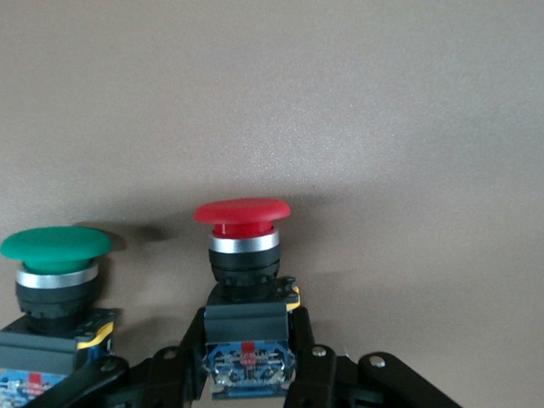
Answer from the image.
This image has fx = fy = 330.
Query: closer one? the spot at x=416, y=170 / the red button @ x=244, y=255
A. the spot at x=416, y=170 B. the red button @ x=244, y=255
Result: B. the red button @ x=244, y=255
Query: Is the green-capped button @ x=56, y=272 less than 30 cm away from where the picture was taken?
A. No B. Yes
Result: B. Yes
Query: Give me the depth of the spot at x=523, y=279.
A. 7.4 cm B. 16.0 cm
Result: B. 16.0 cm
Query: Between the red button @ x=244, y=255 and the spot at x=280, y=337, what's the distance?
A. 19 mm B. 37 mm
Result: B. 37 mm
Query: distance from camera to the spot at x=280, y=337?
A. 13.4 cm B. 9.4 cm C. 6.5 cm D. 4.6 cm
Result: A. 13.4 cm
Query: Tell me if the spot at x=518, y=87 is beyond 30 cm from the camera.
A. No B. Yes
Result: A. No
